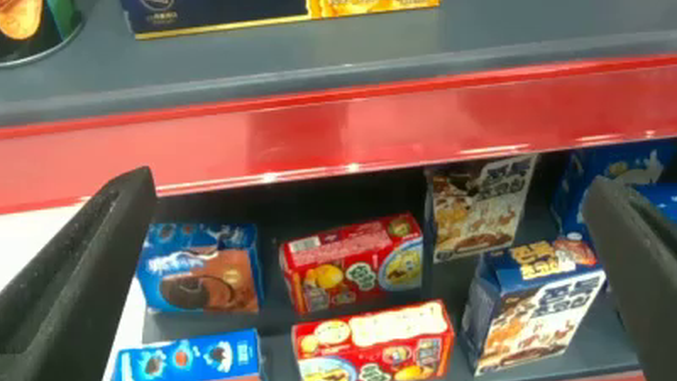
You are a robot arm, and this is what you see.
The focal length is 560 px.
Let me know the depth of the spot at pixel 654,176. Roughly is fine.

The camera is 64 cm from the spot at pixel 654,176.

Does the camera see the spot at pixel 420,215 from a shorter distance than the spot at pixel 332,55?

No.

At what distance from the camera does the spot at pixel 540,55 appear? Roughly is fine.

29 cm.

How much is the distance from the spot at pixel 540,55 to the spot at pixel 251,44? Roughly is fine.

Around 15 cm.

What depth does the camera see the spot at pixel 77,0 at? Roughly is fine.

The depth is 33 cm.

